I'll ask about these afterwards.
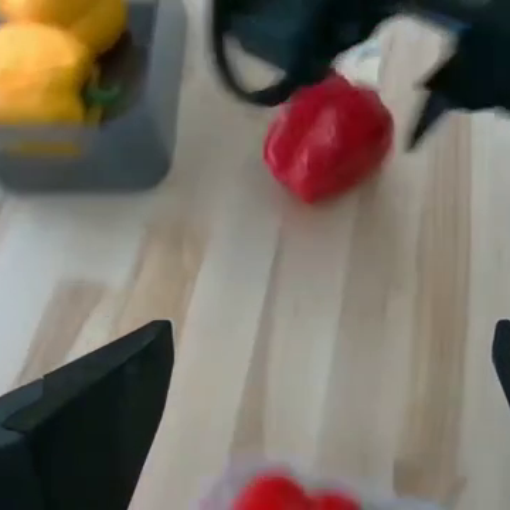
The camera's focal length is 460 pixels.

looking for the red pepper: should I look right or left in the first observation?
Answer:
Right.
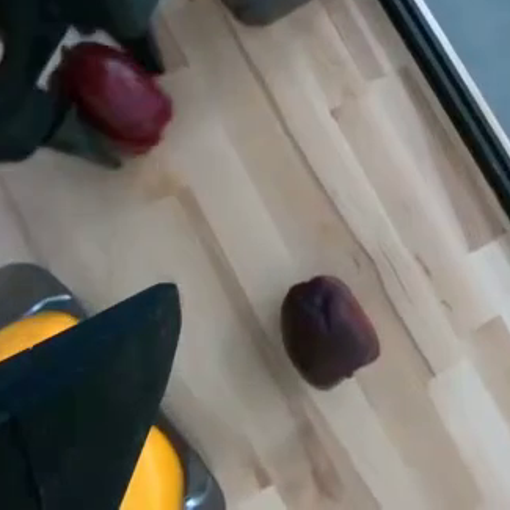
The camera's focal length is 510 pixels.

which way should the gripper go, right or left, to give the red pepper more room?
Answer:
Right.
